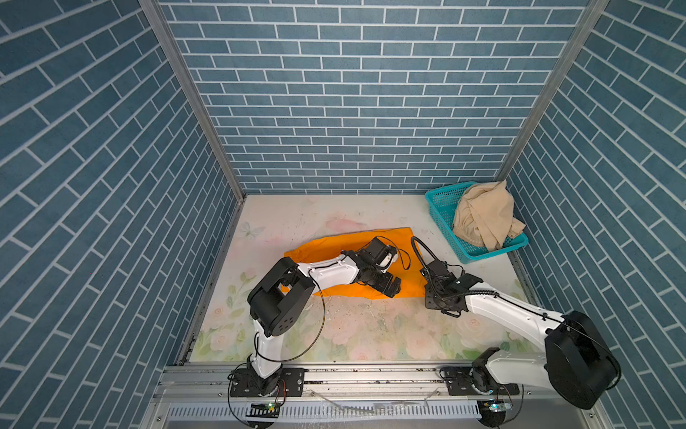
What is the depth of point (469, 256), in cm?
91.1
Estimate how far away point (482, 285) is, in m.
0.604
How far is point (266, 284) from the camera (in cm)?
52.2
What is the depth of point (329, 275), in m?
0.580
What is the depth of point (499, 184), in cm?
101.1
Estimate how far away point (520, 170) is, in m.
1.080
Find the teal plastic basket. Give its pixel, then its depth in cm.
(442, 201), 116.7 cm
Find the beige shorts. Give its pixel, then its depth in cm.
(484, 213), 102.3 cm
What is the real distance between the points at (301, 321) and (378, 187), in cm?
68.7
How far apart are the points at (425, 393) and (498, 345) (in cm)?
28.1
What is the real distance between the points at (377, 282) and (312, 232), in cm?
40.8
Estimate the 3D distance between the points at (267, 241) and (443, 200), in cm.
77.8
